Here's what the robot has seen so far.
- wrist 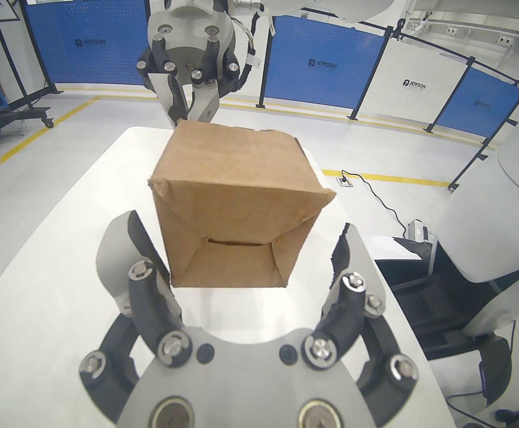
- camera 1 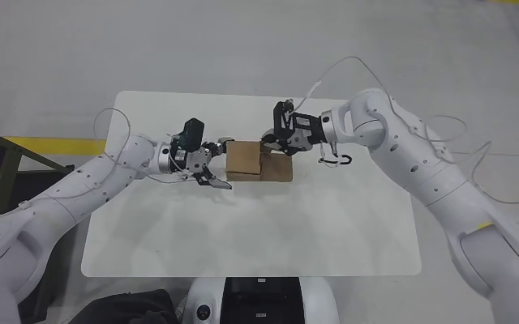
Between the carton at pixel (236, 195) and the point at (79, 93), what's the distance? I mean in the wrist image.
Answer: 3.81 m
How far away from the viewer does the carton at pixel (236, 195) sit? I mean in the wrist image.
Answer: 0.08 m
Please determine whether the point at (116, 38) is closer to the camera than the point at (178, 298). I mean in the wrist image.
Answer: no
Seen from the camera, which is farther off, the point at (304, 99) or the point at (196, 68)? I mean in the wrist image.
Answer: the point at (304, 99)
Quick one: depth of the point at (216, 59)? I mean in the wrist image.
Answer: 0.15 m
